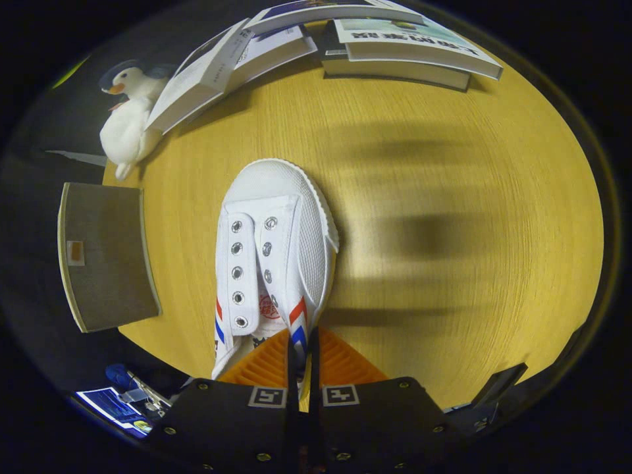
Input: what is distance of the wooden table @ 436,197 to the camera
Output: It's 16.8 centimeters away.
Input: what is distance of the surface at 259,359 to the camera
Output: It's 9.4 centimeters away.
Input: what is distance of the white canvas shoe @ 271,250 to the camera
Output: It's 13.0 centimeters away.
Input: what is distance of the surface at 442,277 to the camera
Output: It's 16.6 centimeters away.
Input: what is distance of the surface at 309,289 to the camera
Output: It's 12.4 centimeters away.
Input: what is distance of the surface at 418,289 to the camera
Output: It's 17.3 centimeters away.
